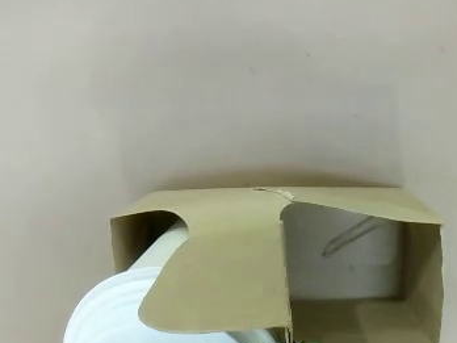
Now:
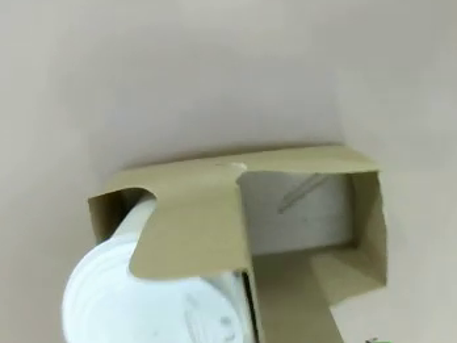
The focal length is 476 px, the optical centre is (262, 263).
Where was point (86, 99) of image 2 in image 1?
[121, 105]
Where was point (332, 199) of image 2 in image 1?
[384, 246]
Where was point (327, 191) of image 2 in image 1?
[379, 237]
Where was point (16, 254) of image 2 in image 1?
[32, 264]
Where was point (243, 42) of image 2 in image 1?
[303, 60]
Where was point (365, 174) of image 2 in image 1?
[425, 225]
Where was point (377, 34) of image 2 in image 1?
[454, 67]
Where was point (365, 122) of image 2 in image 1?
[430, 165]
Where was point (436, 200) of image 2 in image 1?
out of view
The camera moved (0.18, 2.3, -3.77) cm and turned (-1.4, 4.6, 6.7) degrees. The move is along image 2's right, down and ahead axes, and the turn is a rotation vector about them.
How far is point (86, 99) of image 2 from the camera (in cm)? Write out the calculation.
Match in image 1: (121, 105)
Lens distortion: too large to triangulate
Estimated depth ≈ 32.9 cm
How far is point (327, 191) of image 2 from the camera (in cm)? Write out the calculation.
Match in image 1: (379, 237)
Lens distortion: small
Corrected for the turn = (379, 237) rotated by (1.4, -4.6, -6.7) degrees = (335, 215)
Shift in y = 215 - 191 = 24 px
Pixels from centre = 215 - 263 = -48 px
Depth = (focal length × move down - pixels from centre × move ahead) / shift = (476 × 2.3 - (-48) × (-3.77)) / 24 = (1094.8 - 180.96) / 24 = 913.84 / 24 = 38.1 cm
